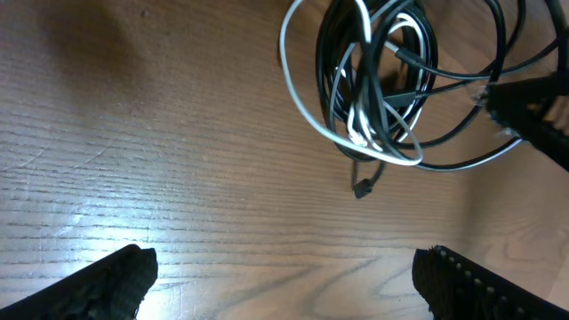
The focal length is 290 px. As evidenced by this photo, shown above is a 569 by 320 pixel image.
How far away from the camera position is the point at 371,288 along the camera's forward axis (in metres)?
0.31

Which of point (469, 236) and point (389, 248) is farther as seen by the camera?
point (469, 236)

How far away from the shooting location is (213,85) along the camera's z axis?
16.9cm

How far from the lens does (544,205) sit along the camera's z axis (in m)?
0.52

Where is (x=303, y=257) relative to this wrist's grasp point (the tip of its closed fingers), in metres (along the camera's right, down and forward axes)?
(0.016, 0.049, 0.152)

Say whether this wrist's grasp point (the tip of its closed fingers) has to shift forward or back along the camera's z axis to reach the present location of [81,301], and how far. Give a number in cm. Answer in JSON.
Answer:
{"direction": "back", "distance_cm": 2.8}

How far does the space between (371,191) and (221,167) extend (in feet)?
0.48

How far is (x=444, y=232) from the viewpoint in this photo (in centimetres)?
36.0

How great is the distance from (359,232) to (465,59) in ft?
0.65

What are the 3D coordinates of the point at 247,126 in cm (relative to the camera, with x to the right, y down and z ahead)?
(-2.5, -2.2, 18.7)

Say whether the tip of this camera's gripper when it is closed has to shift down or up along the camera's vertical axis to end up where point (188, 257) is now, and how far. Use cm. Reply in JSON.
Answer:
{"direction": "down", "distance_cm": 3.1}

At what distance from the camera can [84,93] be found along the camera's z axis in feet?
0.46

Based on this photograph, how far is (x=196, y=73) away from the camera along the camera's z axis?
16.2cm

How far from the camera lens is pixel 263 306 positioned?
0.24 metres

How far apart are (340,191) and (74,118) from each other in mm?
191

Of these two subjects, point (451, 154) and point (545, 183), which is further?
point (545, 183)

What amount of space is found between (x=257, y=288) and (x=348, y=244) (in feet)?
0.31

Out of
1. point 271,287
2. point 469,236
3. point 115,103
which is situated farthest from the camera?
point 469,236

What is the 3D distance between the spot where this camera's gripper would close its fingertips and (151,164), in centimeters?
10.7

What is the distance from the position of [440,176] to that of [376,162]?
0.11m

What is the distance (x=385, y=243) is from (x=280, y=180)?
0.521 feet

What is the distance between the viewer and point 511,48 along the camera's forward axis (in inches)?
12.38

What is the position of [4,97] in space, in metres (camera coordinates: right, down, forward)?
(-0.124, -0.028, 0.126)

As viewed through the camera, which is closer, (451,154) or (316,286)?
(316,286)

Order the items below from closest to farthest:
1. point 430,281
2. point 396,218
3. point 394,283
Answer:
point 430,281 → point 396,218 → point 394,283

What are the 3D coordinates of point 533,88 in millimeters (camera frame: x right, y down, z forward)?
(130, -38, 150)

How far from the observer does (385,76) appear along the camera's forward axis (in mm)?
235
